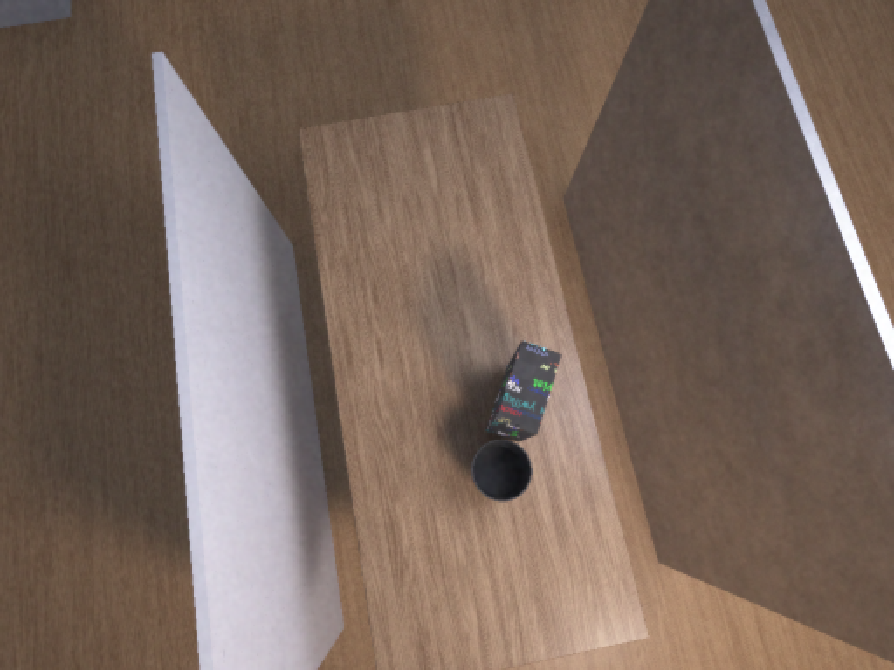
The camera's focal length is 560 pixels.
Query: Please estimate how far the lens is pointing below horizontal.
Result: 76 deg
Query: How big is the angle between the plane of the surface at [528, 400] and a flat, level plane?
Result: 0 deg
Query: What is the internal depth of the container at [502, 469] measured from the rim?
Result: 10 centimetres
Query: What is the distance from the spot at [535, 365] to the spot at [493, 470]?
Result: 31 centimetres
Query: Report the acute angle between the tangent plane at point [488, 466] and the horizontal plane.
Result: 0 deg
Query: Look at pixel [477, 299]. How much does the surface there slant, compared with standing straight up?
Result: 90 deg
